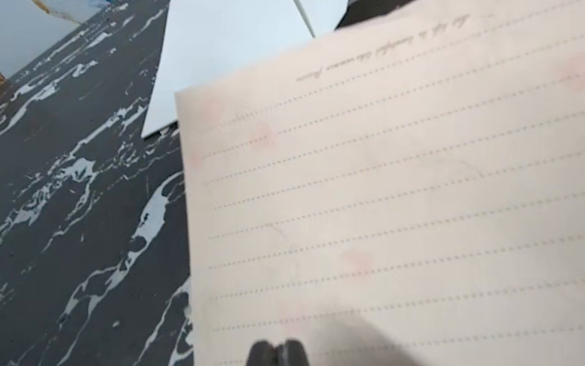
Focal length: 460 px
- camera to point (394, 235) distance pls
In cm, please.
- 12.6 centimeters
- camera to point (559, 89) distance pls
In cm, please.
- 12.4 centimeters
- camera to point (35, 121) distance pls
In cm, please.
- 28.6 centimeters
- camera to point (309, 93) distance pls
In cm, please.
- 17.2 centimeters
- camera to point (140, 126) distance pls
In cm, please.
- 22.3 centimeters
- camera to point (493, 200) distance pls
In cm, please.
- 11.9 centimeters
